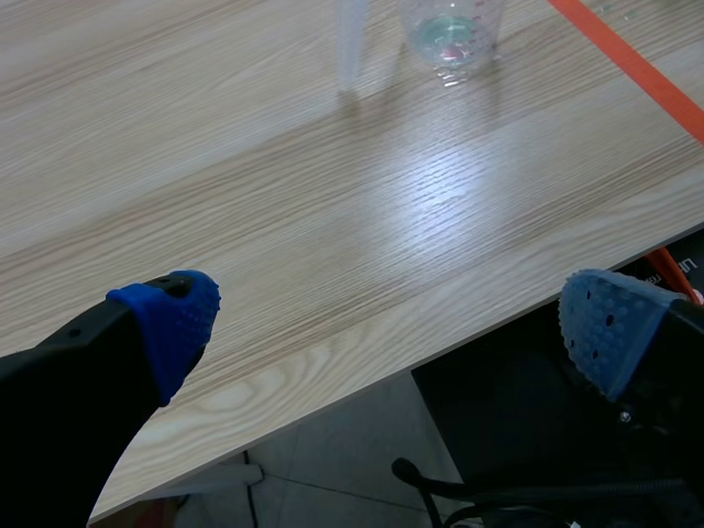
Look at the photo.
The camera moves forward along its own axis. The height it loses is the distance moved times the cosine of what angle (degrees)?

25 deg

